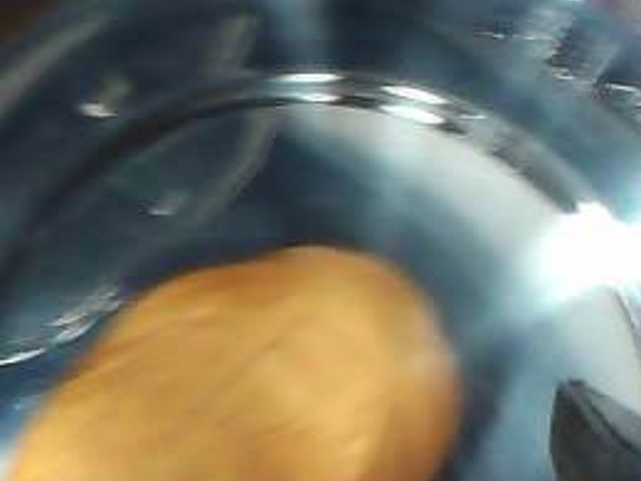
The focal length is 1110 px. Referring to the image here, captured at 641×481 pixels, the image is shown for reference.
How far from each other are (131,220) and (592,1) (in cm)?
9.3

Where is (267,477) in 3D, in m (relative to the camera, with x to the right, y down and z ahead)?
(-0.007, 0.030, 0.145)

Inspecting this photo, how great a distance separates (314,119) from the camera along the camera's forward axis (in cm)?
21.6

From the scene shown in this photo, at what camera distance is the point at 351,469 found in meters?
0.150

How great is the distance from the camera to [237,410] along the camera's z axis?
0.146 meters

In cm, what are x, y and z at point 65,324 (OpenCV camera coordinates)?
(-4.9, 1.6, 21.4)

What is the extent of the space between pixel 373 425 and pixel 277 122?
82 millimetres

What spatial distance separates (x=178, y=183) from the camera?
0.714 ft

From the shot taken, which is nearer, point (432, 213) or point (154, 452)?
point (154, 452)

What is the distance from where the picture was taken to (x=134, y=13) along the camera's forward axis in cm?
19.7

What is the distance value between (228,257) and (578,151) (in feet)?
0.221

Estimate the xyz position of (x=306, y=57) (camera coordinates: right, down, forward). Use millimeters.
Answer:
(-2, -34, 207)

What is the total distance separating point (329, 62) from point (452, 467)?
77mm

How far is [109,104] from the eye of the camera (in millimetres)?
208

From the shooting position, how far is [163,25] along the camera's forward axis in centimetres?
20.0

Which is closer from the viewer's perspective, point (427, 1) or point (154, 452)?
point (154, 452)

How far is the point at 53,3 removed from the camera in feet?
0.625

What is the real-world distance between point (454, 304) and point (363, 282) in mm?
58

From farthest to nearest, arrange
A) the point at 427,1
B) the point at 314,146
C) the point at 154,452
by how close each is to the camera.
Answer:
the point at 314,146 → the point at 427,1 → the point at 154,452

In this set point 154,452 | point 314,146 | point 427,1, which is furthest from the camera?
point 314,146

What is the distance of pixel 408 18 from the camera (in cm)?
20.0

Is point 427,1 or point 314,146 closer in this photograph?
point 427,1

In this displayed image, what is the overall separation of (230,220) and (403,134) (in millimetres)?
37
